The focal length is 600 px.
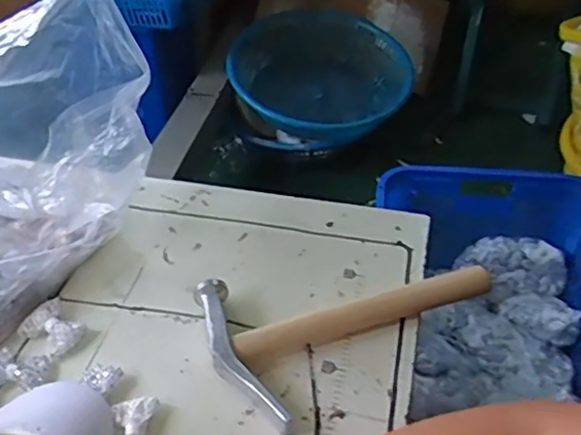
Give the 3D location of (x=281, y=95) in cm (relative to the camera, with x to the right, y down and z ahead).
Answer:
(-3.1, -38.7, 191.2)

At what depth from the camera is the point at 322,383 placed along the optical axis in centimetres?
46.9

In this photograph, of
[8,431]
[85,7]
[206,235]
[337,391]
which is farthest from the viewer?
[206,235]

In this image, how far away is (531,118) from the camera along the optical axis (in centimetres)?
203.2

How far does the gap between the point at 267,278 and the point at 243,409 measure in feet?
0.422

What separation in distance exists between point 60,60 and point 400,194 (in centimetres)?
94.1

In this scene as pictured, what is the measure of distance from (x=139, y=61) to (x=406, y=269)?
0.981 ft

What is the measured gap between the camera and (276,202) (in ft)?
2.015

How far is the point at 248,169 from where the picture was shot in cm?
185.3

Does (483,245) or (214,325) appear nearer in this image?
(214,325)

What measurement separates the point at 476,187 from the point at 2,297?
3.494ft

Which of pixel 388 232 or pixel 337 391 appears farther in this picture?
pixel 388 232

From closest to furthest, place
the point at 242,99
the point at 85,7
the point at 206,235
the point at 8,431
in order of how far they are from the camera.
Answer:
the point at 8,431 → the point at 85,7 → the point at 206,235 → the point at 242,99

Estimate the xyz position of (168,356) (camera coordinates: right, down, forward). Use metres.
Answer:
(-0.101, 0.114, 0.489)

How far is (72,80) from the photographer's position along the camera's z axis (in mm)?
573

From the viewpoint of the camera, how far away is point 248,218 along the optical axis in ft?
1.960

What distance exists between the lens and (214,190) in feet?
2.071

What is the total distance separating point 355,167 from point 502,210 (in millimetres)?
597

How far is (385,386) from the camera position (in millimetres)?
465

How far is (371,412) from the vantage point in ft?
1.475

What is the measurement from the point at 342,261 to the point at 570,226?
928 millimetres

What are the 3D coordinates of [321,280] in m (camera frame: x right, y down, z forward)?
(0.027, 0.055, 0.542)

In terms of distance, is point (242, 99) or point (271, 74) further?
point (271, 74)
